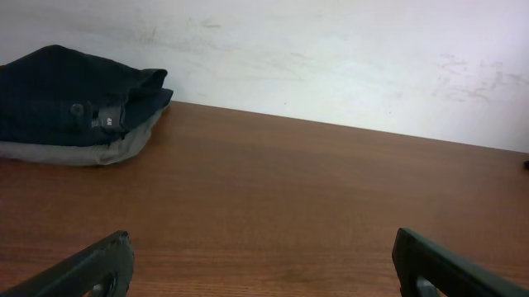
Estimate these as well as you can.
L/R offset from the gripper to the fabric at [78, 98] ... 26.1 cm to the left
forward reach from fingertips to the fabric at [78, 98] ... 29.2 cm
